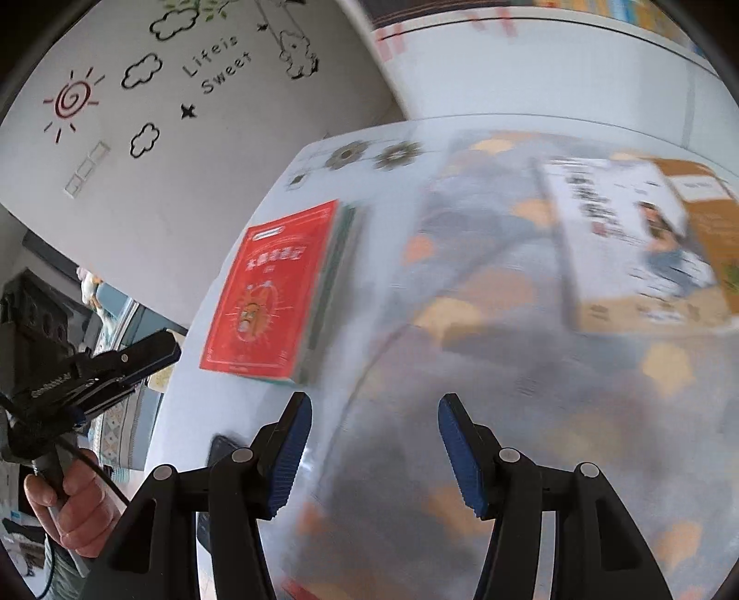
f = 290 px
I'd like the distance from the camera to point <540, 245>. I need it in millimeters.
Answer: 207 millimeters or so.
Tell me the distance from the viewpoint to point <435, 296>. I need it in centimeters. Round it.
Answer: 23 centimeters or so.
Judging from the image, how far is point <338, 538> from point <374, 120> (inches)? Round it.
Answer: The distance is about 99 inches.
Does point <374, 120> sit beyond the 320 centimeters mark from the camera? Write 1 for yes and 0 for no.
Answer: 0
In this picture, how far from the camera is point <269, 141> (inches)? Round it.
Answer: It's about 49 inches away.
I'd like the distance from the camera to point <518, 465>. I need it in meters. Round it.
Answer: 0.07 meters or so.
